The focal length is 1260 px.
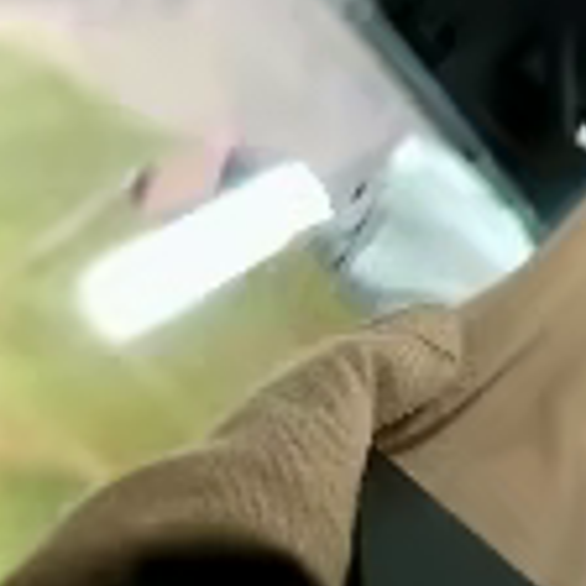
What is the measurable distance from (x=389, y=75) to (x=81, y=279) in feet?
1.611

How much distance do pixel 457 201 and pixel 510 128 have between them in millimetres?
1022

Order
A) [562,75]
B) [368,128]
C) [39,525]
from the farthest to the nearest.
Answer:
[562,75]
[368,128]
[39,525]

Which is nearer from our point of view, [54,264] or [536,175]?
[54,264]

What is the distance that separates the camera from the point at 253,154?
39.78 inches

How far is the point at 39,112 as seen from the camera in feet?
2.886

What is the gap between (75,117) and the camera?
0.901 metres

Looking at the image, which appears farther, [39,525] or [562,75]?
[562,75]

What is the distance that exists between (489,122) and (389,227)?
1.057m

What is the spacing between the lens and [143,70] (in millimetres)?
976

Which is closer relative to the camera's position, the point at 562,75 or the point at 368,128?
the point at 368,128

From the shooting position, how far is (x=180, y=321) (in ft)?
2.845

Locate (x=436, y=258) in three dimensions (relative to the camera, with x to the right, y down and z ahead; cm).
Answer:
(11.1, -2.6, 96.4)

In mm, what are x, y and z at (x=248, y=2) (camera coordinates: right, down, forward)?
(-39, -258, 1117)

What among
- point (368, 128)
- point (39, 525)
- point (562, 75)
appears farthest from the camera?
point (562, 75)

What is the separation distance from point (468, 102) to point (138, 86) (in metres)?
1.090

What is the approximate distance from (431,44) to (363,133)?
89.2 cm

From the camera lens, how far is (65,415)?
76.3 cm

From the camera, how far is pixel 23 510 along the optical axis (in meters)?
0.709

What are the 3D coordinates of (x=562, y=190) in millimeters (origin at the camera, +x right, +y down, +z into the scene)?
(425, -161, 1972)

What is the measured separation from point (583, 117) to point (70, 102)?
1.253 meters

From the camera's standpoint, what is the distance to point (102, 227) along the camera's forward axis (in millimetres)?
861

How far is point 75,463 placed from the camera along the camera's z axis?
2.463 ft
